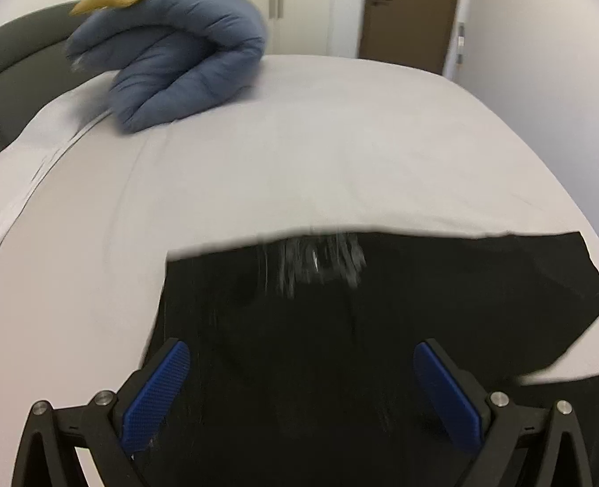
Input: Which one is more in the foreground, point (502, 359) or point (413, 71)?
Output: Point (502, 359).
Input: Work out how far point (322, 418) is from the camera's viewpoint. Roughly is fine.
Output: About 196 mm.
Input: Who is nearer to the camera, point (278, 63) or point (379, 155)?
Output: Point (379, 155).
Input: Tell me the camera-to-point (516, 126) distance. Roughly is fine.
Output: About 1505 mm.
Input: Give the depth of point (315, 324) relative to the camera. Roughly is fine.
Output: About 254 mm.
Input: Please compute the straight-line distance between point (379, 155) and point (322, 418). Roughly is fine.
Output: About 432 mm.
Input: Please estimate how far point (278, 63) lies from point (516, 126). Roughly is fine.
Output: About 1909 mm.
